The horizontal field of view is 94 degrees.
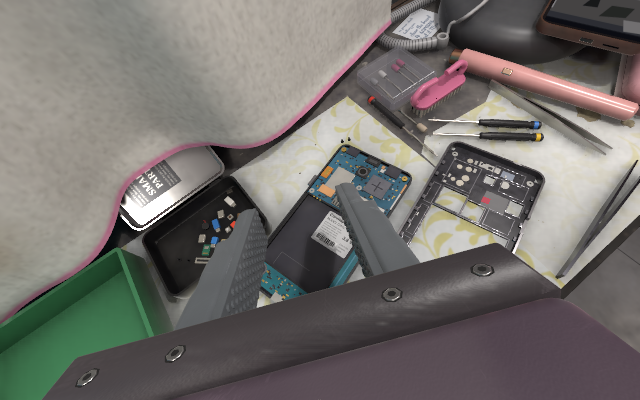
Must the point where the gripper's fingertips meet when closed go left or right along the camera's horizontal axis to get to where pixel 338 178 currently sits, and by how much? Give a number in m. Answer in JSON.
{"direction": "right", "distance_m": 0.027}

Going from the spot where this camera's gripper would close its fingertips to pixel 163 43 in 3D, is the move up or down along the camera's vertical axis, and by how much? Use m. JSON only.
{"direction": "up", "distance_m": 0.094}

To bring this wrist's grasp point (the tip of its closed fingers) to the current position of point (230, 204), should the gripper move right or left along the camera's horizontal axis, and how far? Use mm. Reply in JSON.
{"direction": "left", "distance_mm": 64}

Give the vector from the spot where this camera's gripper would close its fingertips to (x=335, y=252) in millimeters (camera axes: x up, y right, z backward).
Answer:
(-31, 24, -38)

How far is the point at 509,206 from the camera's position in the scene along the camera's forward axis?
0.730 feet

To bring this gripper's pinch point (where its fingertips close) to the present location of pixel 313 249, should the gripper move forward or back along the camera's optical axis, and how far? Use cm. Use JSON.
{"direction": "forward", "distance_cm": 4.2}

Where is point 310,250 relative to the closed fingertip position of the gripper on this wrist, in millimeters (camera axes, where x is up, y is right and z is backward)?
(-30, 5, -42)

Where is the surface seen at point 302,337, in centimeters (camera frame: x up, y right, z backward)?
(-2.9, -0.4, -6.2)

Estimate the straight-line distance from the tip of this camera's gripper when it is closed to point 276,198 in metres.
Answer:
0.07

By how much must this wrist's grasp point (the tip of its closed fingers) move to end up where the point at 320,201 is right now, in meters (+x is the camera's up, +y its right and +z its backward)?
(0.007, 0.012, -0.057)

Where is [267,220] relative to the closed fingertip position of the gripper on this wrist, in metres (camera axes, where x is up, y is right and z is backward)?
(-0.007, -0.028, -0.045)

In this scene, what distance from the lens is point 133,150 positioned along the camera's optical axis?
0.23 m

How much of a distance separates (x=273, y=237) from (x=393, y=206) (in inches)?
3.79

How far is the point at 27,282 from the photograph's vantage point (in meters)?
0.20

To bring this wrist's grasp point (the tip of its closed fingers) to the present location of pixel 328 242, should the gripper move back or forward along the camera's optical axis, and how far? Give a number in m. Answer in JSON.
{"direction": "forward", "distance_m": 0.043}

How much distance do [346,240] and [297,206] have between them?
4.9cm

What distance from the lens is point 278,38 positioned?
21.7 cm

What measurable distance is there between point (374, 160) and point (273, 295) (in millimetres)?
134

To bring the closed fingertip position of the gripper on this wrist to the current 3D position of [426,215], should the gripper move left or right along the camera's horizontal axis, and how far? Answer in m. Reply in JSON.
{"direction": "right", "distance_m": 0.093}

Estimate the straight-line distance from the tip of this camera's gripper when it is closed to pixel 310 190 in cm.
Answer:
6.5
